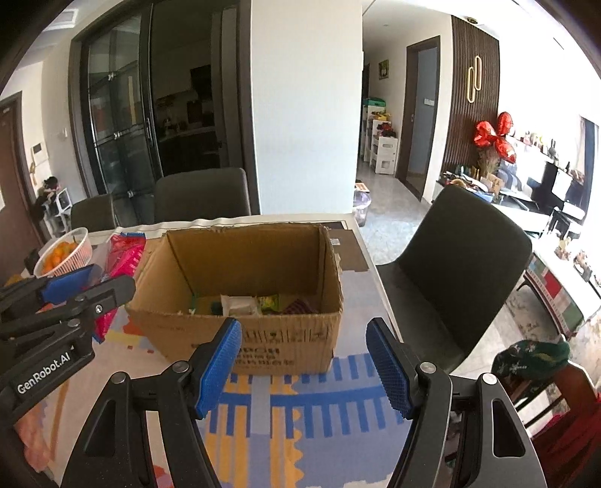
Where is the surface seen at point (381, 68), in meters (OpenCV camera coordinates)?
(1.348, -3.311, 2.847)

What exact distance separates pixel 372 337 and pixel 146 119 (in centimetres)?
175.7

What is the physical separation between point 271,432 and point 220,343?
0.225m

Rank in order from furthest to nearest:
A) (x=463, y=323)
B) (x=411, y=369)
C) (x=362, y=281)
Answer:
(x=463, y=323) > (x=362, y=281) > (x=411, y=369)

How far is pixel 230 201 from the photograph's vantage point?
0.720 meters

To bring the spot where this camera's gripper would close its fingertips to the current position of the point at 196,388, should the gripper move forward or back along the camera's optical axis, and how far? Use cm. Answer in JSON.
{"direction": "back", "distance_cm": 6.7}

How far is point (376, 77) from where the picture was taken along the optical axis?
3.156 metres

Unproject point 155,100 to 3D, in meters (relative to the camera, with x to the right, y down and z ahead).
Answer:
(-2.326, -2.488, 2.424)

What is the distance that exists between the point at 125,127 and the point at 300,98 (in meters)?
1.280

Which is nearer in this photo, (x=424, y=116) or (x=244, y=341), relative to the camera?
(x=244, y=341)

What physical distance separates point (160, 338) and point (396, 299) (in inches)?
26.10

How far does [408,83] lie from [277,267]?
3.460m

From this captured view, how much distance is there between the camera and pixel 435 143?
6.445ft

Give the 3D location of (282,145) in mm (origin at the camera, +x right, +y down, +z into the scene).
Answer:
(-123, -638, 1194)

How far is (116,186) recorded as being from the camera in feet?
4.537

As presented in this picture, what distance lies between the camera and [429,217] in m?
0.651

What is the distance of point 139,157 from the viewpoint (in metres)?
1.266

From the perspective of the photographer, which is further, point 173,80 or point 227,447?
point 173,80

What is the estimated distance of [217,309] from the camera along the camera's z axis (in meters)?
0.356

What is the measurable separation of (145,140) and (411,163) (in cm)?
336.6

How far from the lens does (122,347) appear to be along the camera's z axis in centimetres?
29.6

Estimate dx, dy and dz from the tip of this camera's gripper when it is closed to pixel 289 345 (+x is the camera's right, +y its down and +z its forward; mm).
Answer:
(-16, 51, 93)

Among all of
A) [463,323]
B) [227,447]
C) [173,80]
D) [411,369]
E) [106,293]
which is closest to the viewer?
[411,369]

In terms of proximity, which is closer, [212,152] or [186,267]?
[186,267]

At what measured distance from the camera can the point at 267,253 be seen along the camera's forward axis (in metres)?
0.328

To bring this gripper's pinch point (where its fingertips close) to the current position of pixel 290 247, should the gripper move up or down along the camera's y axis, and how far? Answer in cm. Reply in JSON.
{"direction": "up", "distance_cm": 5.1}

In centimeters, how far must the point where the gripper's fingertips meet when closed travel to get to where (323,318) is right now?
6.7
